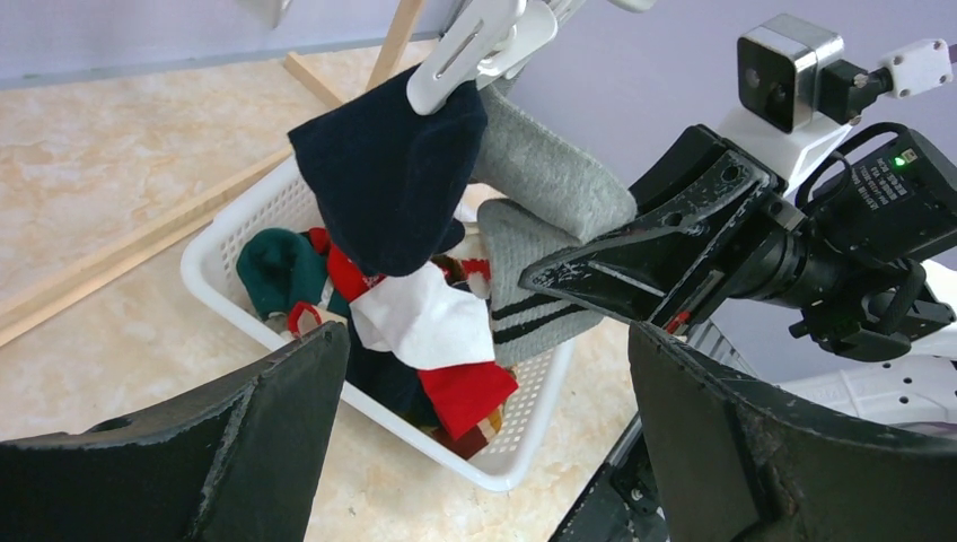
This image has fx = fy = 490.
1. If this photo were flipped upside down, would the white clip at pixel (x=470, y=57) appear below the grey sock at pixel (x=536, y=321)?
yes
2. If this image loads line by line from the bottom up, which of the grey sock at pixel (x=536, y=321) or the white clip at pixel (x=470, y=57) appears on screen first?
the grey sock
